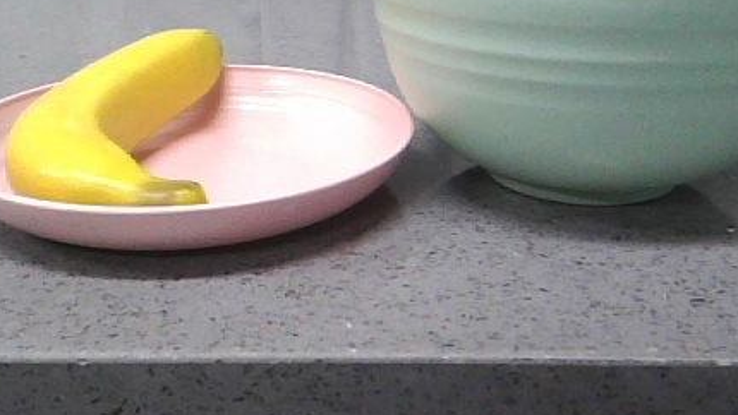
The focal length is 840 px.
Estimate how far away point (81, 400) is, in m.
0.256
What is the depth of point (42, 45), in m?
0.865
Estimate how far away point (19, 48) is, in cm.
86.9
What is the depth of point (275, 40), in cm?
85.0
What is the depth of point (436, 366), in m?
0.252
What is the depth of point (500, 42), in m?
0.289
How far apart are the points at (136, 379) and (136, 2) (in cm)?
67.2
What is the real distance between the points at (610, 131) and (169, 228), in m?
0.155
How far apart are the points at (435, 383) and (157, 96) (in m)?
0.208
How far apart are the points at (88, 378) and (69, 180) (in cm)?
7.4
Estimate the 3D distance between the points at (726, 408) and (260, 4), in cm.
68.3
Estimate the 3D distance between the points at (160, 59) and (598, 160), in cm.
21.1
